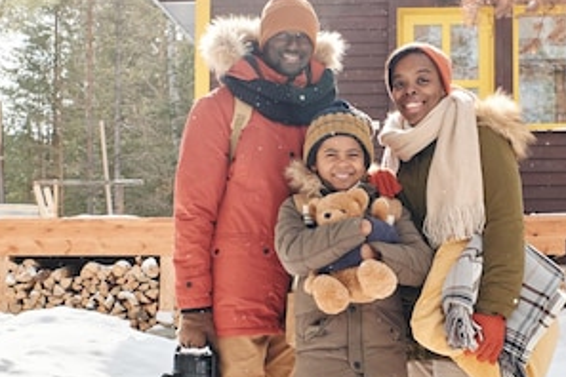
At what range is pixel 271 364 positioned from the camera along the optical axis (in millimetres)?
3147

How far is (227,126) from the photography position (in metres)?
3.08

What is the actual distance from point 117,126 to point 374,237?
2372cm

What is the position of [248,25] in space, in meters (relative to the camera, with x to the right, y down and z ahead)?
(-0.12, -0.59, 3.26)

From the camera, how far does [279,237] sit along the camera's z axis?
9.46 feet

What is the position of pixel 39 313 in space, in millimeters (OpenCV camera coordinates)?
(-1966, 1014, 7178)

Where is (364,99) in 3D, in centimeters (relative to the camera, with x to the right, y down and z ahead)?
(92, -98, 984)

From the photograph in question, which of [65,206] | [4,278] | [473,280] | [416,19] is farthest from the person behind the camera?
[65,206]

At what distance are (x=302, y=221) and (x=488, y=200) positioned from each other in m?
0.64

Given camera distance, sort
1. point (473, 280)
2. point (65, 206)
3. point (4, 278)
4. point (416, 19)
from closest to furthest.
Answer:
point (473, 280), point (4, 278), point (416, 19), point (65, 206)

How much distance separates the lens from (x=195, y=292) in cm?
299

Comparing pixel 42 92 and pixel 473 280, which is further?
pixel 42 92

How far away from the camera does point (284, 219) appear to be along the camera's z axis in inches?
114

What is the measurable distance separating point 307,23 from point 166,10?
7966 mm

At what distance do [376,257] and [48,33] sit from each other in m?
27.9

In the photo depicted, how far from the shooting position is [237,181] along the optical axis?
306 cm

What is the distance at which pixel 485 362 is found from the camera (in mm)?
2792

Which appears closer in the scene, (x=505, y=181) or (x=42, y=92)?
(x=505, y=181)

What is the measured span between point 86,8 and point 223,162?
2557cm

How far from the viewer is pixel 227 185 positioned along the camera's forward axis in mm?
3075

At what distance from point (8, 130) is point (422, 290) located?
94.8ft

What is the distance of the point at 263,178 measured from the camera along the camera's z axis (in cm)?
306
